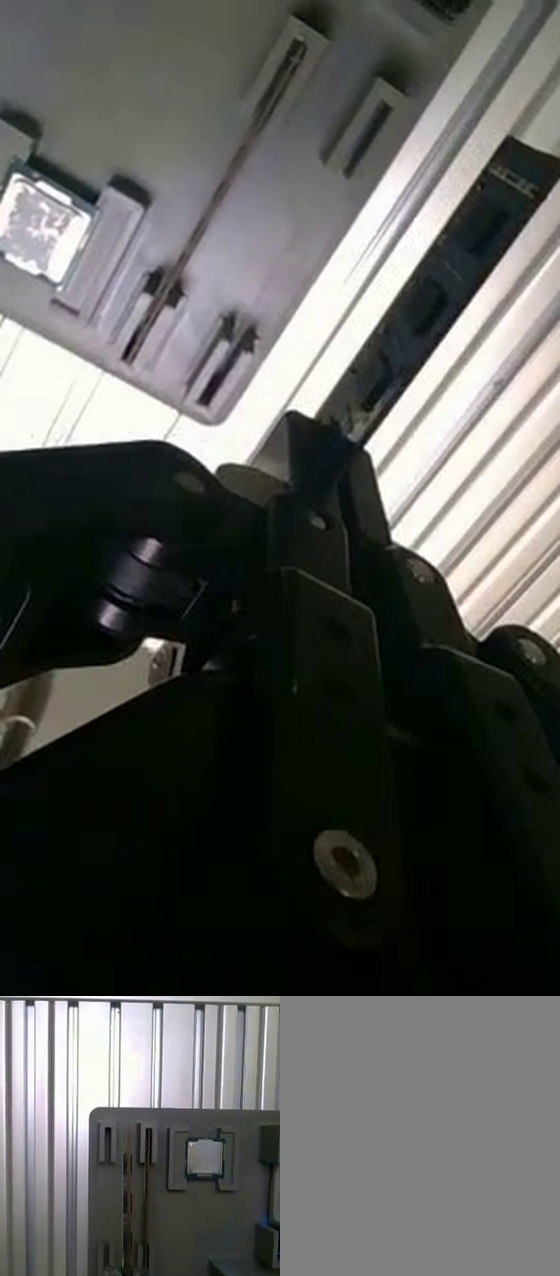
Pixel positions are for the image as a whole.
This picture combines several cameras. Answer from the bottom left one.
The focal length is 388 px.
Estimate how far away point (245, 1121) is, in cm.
35.7
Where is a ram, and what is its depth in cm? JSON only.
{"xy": [131, 1220], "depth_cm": 35.9}
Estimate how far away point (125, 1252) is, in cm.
35.8
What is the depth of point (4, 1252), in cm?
37.0
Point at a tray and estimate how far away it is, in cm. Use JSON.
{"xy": [195, 1231], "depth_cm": 36.4}
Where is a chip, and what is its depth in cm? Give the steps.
Pixel: (205, 1157)
Edges: (204, 1177), (206, 1139)
Size in the image = sqrt((206 - 204)**2 + (1177 - 1139)**2) = 38 px
Real size ~ 3.4 cm
Depth = focal length * real size / size in the image = 388 * 3.4 / 38 = 34.7 cm
